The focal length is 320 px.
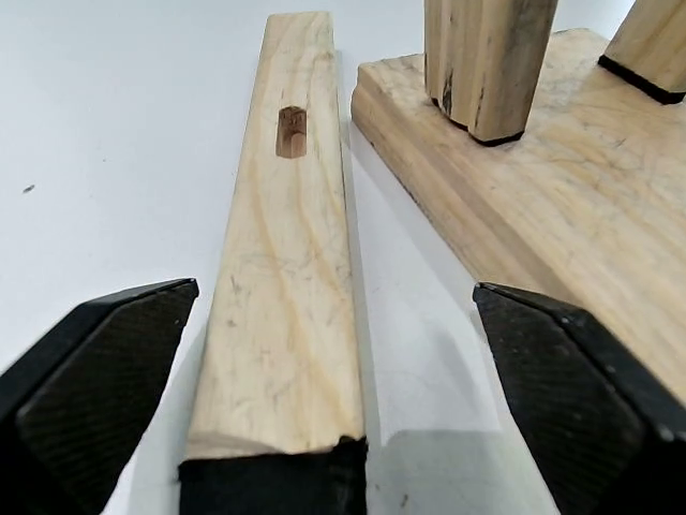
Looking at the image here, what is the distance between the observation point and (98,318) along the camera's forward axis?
0.075 m

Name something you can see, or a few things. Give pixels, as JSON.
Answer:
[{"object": "small oblong mortise", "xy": [292, 131]}]
